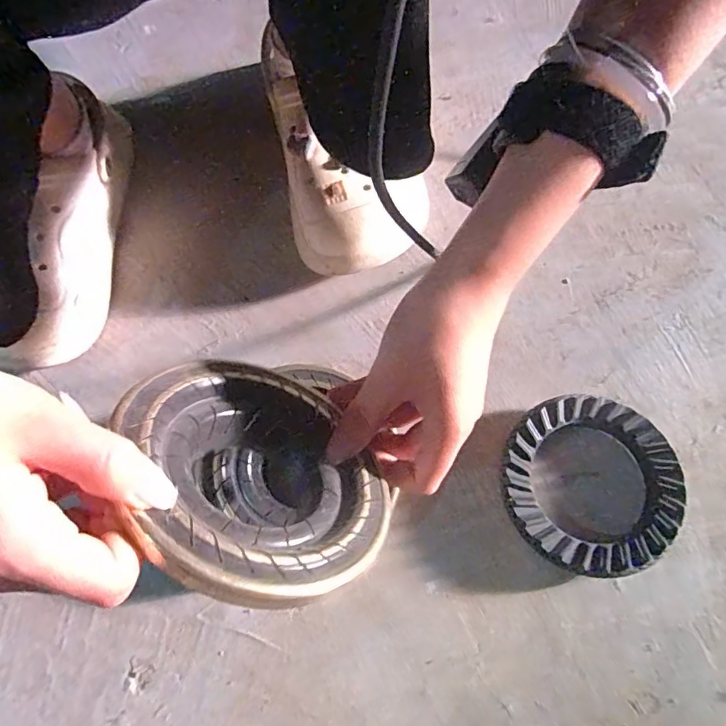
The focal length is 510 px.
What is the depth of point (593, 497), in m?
0.329
